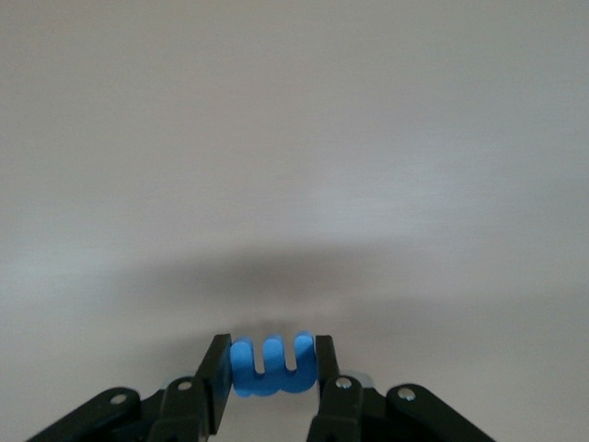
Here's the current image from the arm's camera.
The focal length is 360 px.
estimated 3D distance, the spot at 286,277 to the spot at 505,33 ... 19cm.
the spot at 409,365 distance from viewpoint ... 21cm.
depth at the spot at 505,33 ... 21cm.
